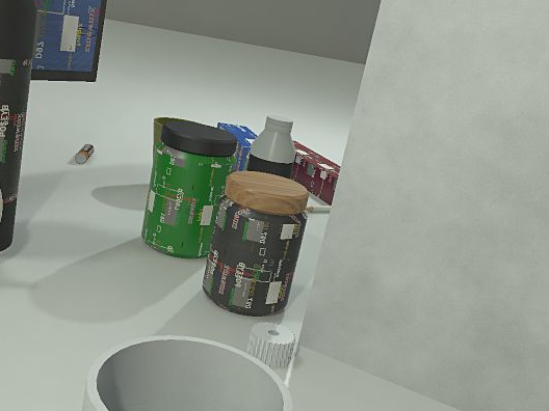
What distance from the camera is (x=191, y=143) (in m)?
0.559

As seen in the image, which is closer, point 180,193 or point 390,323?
point 390,323

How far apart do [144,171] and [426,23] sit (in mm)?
496

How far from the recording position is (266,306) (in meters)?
0.506

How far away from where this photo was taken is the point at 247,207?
48.5 cm

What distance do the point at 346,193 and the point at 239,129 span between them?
0.583m

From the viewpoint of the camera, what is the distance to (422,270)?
437 millimetres

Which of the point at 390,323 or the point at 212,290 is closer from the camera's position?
the point at 390,323

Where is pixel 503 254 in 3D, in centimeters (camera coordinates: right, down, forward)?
(14.0, 3.0, 41.4)

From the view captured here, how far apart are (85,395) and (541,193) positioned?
29.4 centimetres

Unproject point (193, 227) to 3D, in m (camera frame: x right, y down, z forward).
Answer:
(-0.069, 0.019, 0.578)

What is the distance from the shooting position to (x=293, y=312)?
0.532m

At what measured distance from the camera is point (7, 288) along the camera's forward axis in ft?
1.552

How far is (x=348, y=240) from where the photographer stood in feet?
1.489

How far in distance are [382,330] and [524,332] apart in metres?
0.090

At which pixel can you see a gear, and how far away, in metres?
[271,344], 0.440 metres

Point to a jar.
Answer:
(255, 243)

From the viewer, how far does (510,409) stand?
1.410 feet
